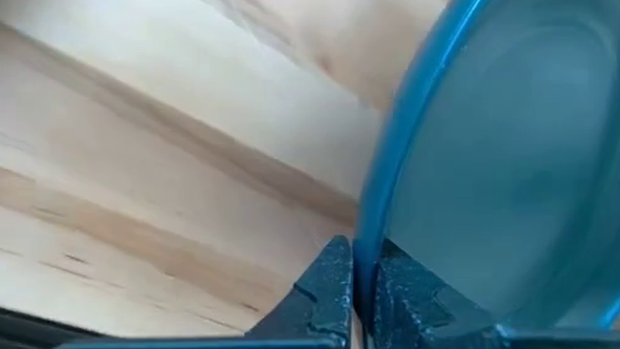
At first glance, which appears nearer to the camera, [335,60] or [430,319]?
[430,319]

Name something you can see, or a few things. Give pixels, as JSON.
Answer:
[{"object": "black plate", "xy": [537, 173]}]

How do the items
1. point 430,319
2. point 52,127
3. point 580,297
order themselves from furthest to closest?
point 580,297
point 52,127
point 430,319

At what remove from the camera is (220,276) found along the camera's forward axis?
0.160 m

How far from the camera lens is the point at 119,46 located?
12.8 cm

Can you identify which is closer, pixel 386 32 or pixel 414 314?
pixel 414 314

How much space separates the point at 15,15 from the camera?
0.118 meters

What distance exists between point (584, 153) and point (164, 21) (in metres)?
0.165

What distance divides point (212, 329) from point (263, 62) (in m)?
0.109

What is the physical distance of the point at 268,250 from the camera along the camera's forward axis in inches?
6.43

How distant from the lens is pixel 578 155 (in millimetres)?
158

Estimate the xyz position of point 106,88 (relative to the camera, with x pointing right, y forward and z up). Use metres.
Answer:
(-0.065, 0.130, 0.027)

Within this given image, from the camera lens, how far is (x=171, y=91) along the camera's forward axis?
5.36 inches

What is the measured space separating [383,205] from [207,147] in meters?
0.078

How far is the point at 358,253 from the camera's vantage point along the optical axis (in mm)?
92

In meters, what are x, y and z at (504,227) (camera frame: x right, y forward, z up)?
(0.075, 0.153, -0.021)

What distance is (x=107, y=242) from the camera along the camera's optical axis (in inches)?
5.67

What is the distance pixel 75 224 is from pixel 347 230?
4.03 inches
